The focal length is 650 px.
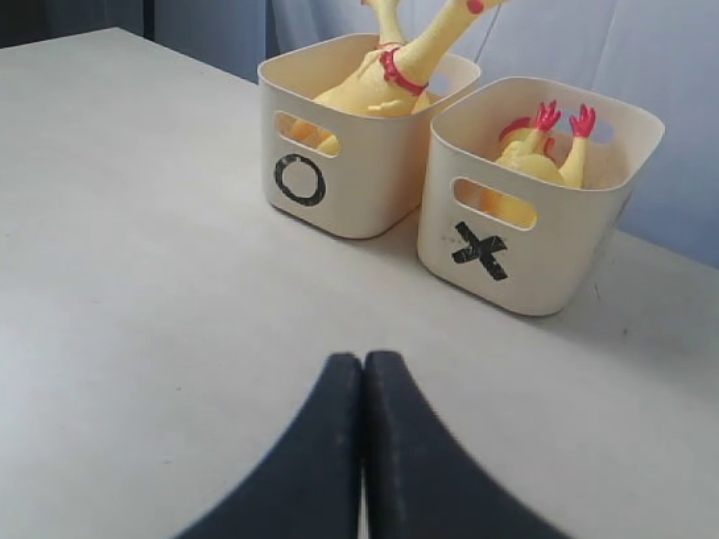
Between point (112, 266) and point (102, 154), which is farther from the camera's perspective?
point (102, 154)

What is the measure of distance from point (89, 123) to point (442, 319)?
52.6cm

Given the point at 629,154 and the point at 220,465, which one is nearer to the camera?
the point at 220,465

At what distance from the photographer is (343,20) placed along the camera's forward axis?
3.551ft

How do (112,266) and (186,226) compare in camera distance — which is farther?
(186,226)

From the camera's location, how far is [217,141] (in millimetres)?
810

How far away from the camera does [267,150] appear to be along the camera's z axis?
2.152 feet

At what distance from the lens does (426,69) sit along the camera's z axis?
22.16 inches

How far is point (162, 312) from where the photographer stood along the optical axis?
21.67 inches

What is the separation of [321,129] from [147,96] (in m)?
0.413

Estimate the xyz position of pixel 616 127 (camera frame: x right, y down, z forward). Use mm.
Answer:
(277, -154, 693)

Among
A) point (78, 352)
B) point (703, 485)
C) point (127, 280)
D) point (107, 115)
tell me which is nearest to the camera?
point (703, 485)

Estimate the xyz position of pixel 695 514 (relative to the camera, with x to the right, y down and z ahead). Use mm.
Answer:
(225, 163, 450)

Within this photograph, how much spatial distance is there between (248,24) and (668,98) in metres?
0.886

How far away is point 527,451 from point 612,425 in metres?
0.079

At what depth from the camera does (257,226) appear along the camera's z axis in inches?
26.35

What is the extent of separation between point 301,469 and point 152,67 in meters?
1.012

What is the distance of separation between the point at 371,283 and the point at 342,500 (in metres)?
0.538

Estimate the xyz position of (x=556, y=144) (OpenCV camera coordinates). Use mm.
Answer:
(221, -141, 724)

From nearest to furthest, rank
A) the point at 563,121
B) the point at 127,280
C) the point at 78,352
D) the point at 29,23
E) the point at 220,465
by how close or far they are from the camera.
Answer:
the point at 220,465 → the point at 78,352 → the point at 127,280 → the point at 563,121 → the point at 29,23

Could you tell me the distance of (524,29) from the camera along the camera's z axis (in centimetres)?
85.8

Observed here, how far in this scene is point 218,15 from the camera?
4.572ft

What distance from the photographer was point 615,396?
1.739ft
